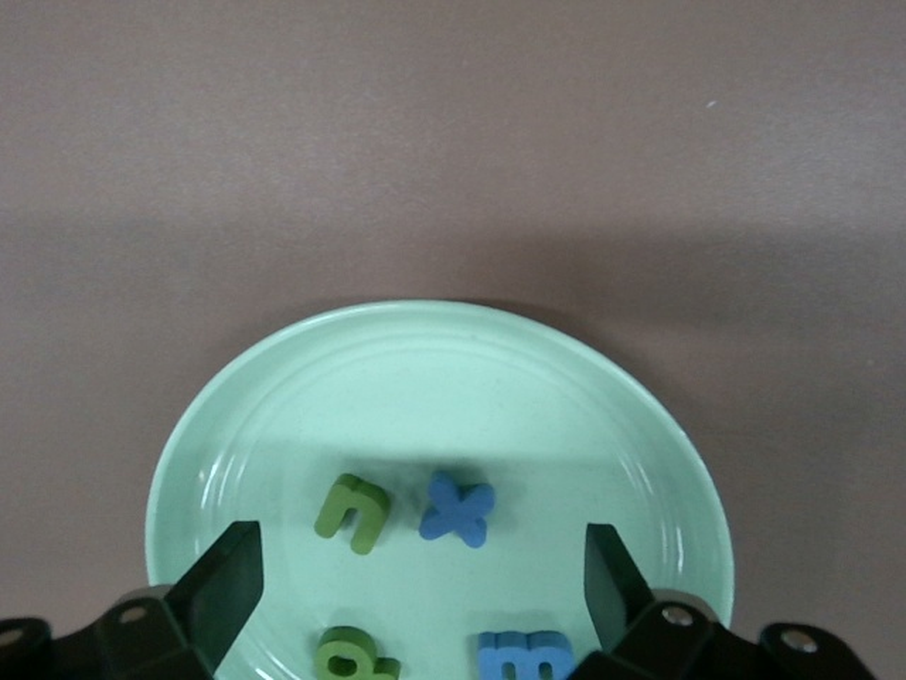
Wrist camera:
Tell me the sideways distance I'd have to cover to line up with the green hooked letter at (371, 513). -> 2.1 centimetres to the left
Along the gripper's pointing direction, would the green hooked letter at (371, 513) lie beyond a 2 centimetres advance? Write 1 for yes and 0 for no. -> 1
